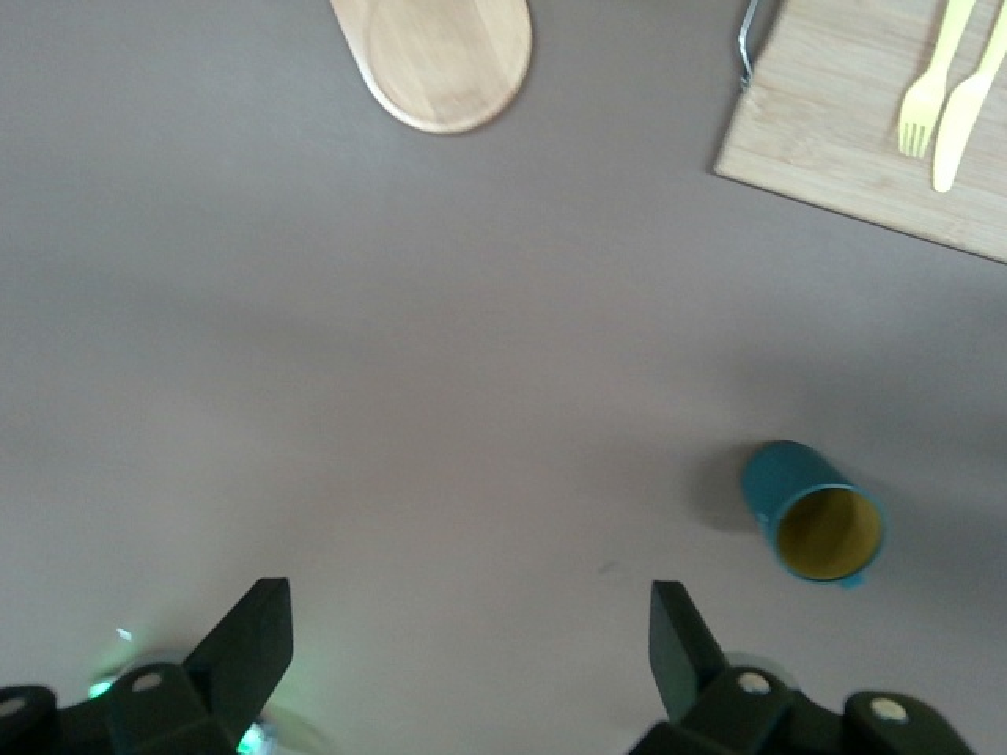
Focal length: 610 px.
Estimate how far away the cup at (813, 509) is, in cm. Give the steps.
True size: about 7.8 cm
Edges: (777, 554), (842, 475)
Apparent size = sqrt((842 - 777)^2 + (554 - 475)^2) = 102 px
Depth = focal length * true size / apparent size = 610 * 7.8 / 102 = 46.6 cm
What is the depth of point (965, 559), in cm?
54.2
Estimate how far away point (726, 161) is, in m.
0.464
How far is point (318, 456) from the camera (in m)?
0.577
